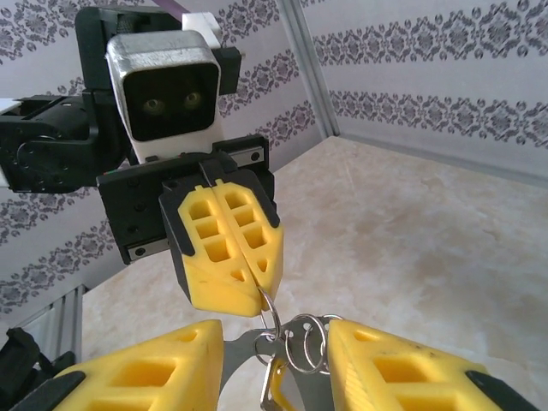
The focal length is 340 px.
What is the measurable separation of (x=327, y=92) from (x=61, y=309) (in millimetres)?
800

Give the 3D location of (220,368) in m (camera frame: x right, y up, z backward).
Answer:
(-0.015, -0.044, -0.093)

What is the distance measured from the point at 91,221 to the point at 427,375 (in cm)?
78.8

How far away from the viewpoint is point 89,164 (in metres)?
0.234

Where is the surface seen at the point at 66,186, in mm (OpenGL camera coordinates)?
(-151, 17, -243)

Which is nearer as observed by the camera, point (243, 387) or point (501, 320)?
point (501, 320)

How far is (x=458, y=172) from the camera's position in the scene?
1.883 ft

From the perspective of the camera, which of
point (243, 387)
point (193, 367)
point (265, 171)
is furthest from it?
point (243, 387)

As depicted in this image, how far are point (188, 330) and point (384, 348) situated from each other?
0.046 metres

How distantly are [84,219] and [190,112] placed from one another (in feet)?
2.214

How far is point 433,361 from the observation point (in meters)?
0.067

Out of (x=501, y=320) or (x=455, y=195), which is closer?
(x=501, y=320)

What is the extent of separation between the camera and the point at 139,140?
6.31 inches

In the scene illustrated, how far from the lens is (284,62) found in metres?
0.822

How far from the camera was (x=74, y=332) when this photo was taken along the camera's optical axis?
2.056 ft

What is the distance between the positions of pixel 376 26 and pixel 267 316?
0.551 m

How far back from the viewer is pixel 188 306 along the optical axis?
56.4 cm

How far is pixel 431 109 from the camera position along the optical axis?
62.2 centimetres

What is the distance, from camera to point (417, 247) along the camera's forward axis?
0.478m

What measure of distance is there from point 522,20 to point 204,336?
1.806ft

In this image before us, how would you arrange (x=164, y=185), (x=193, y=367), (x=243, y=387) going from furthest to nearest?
(x=243, y=387)
(x=164, y=185)
(x=193, y=367)

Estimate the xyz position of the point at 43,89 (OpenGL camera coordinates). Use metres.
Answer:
(-0.423, 0.219, -0.610)

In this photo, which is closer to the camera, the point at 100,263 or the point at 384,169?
the point at 384,169
